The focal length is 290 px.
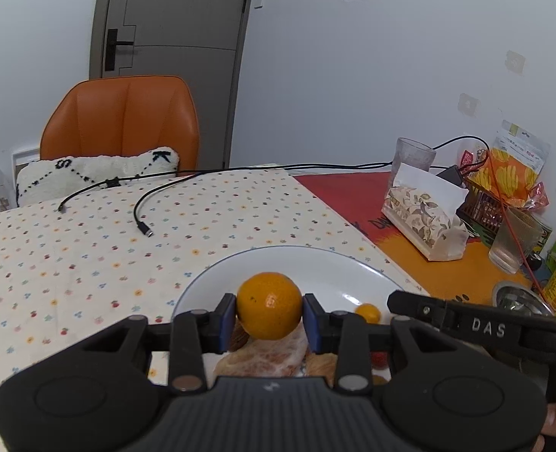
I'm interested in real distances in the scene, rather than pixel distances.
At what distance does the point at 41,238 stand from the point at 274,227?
1.015 feet

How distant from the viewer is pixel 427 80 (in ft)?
2.208

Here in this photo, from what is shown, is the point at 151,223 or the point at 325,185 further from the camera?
the point at 325,185

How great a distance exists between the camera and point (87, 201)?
35.0cm

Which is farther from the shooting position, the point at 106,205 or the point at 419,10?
the point at 419,10

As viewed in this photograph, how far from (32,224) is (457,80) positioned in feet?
3.205

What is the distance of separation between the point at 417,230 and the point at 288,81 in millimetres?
1067

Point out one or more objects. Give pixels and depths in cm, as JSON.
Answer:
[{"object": "cushion", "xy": [98, 172], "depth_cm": 59.3}, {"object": "worktop", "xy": [83, 253], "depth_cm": 26.2}]

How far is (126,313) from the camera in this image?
0.212 metres

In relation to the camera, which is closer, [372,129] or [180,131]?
[180,131]

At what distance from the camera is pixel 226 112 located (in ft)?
5.421

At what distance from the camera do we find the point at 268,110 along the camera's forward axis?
4.488 feet

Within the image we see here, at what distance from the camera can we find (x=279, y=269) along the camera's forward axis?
25.8 centimetres

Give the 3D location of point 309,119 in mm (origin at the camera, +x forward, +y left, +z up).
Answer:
(1142, -134, 451)

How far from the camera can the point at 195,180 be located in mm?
462

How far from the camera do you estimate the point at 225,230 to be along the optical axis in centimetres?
34.6

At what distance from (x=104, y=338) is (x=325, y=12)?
4.147 ft

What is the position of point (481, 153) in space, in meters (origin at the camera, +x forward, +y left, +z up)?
(0.582, -0.532, 0.193)
